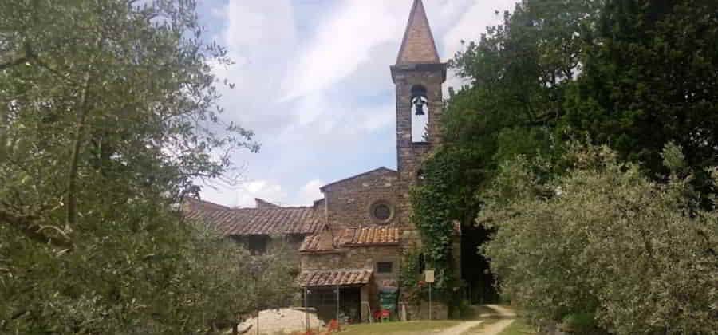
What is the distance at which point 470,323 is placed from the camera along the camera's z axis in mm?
22406

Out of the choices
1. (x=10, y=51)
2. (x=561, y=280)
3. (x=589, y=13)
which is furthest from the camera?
(x=589, y=13)

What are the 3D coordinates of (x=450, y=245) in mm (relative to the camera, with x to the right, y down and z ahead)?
(3762, 3203, 25328)

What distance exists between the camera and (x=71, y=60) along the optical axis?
441 cm

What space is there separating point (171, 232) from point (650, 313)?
7061mm

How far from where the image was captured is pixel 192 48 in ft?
17.4

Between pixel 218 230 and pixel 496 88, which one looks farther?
pixel 496 88

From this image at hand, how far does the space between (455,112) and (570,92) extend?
739 cm

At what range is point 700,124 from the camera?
16.6 m

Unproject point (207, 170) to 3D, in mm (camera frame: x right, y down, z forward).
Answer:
(-1406, 26, 5719)

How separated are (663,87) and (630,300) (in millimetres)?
9835

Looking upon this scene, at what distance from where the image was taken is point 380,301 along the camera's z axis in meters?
25.8

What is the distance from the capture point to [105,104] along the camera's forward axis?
4480 mm

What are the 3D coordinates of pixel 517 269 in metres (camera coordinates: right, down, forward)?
(3.91, 2.51, 15.20)

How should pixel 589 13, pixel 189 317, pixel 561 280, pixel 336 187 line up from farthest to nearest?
pixel 336 187
pixel 589 13
pixel 561 280
pixel 189 317

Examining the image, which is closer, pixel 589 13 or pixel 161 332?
pixel 161 332

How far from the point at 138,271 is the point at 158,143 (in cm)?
108

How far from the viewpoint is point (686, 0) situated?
666 inches

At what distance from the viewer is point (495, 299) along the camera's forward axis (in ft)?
108

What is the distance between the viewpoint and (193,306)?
5.75 meters

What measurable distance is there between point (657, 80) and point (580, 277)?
25.4 feet

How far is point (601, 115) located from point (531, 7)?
9.28m

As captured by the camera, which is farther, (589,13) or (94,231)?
(589,13)
